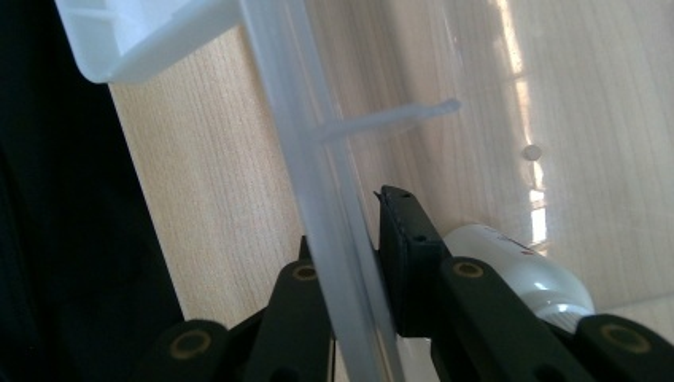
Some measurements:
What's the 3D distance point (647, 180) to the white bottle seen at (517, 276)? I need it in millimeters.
Somewhere around 103 millimeters.
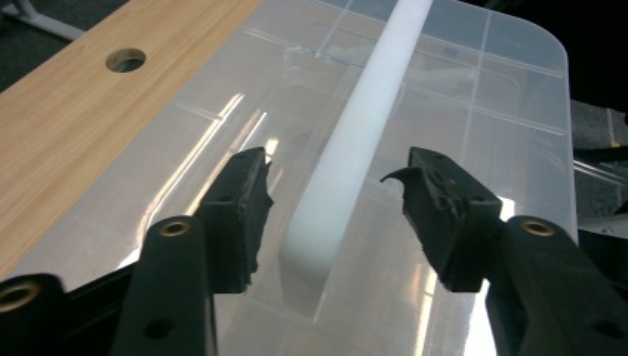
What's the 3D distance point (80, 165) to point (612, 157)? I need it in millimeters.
Somewhere around 1439 millimeters.
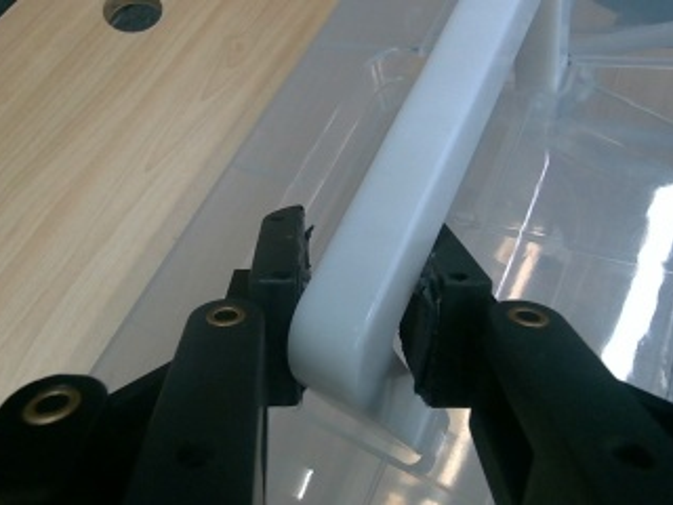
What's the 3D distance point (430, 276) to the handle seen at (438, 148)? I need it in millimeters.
Somewhere around 29 millimeters.
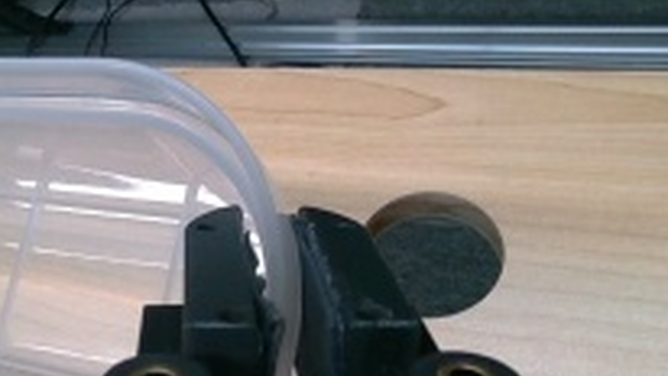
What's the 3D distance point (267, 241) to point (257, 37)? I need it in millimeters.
Somewhere around 1216 millimeters.
